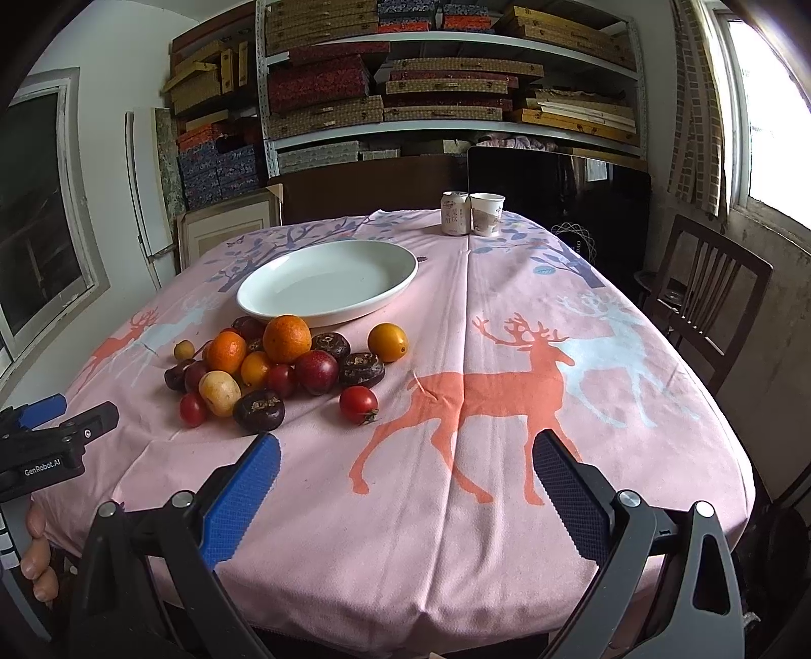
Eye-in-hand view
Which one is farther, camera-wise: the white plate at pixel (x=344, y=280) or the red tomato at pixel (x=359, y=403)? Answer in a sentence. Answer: From the camera's viewpoint, the farther of the white plate at pixel (x=344, y=280) and the red tomato at pixel (x=359, y=403) is the white plate.
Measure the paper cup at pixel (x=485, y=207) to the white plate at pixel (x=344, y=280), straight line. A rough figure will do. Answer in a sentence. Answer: A straight line from the paper cup at pixel (x=485, y=207) to the white plate at pixel (x=344, y=280) would be 33 centimetres long.
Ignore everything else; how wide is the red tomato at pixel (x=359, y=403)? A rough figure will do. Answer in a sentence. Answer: The width across the red tomato at pixel (x=359, y=403) works out to 3 centimetres.
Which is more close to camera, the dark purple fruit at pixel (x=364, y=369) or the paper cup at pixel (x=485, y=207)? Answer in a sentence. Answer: Between the paper cup at pixel (x=485, y=207) and the dark purple fruit at pixel (x=364, y=369), the nearer to the camera turns out to be the dark purple fruit.
